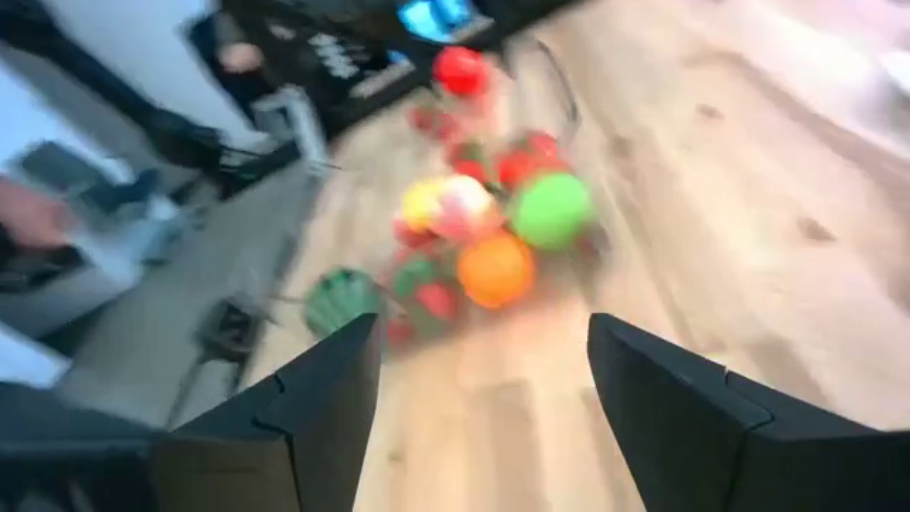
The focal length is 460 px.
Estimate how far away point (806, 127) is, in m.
0.29
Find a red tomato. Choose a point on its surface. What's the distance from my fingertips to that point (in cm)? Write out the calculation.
Where the fingertips would meet: pixel (497, 333), depth ~ 10.9 cm
Red tomato: pixel (459, 66), depth ~ 58.6 cm
Forward = object depth - fingertip depth = 58.6 - 10.9 = 47.7 cm
Right of the fingertips ~ -0.1 cm
Down from the fingertips ~ -25.7 cm
Distance = sqrt(forward**2 + right**2 + down**2) = sqrt(47.7**2 + (-0.1)**2 + (-25.7)**2) = 54.2 cm
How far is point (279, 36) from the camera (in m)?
0.66
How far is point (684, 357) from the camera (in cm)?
8.1
